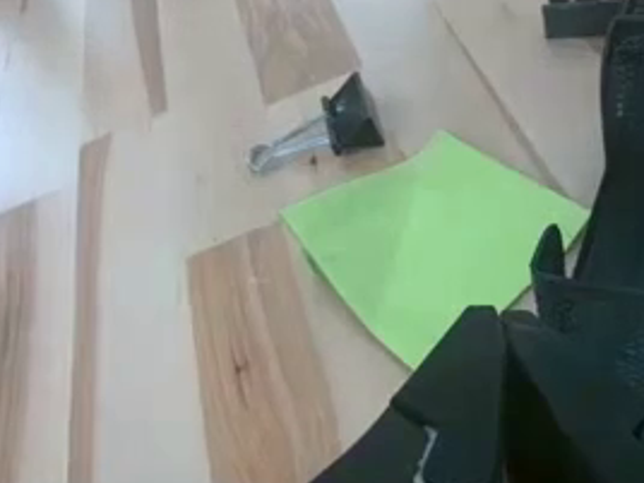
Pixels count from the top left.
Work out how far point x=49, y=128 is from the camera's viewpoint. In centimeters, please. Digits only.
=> 39.7
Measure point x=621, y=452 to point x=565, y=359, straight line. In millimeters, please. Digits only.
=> 22
